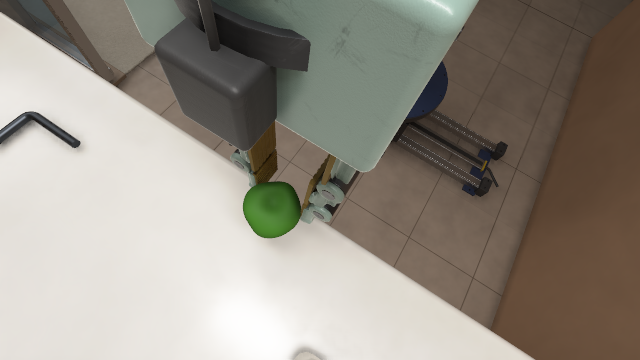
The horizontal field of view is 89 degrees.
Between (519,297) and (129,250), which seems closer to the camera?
(129,250)

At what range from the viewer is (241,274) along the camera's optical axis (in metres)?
0.39

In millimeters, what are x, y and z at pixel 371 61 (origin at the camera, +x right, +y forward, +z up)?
(13, 82, 30)

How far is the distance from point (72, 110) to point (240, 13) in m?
0.48

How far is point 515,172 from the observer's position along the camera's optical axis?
5.085ft

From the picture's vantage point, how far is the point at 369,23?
0.07 metres

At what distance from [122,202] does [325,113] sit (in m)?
0.39

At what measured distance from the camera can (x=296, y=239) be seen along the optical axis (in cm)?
41.5

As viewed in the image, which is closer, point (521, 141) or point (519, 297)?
point (519, 297)

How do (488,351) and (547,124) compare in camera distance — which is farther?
(547,124)

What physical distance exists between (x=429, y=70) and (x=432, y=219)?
1417 mm

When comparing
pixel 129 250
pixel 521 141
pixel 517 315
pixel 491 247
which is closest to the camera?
pixel 129 250

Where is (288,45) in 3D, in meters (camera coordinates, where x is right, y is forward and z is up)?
(-0.009, 0.090, 0.037)

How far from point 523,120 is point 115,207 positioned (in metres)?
1.86

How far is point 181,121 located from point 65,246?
1161mm

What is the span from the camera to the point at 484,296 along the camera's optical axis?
1.30 m

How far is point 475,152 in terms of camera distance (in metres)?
1.57

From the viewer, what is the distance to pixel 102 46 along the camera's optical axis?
1.53 m

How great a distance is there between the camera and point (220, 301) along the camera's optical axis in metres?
0.38

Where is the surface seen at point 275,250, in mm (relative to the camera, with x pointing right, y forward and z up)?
(-56, 407, -88)

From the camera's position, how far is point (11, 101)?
1.453 ft

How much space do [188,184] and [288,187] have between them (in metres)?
0.20

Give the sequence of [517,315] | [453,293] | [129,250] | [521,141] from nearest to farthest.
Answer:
[129,250] < [517,315] < [453,293] < [521,141]
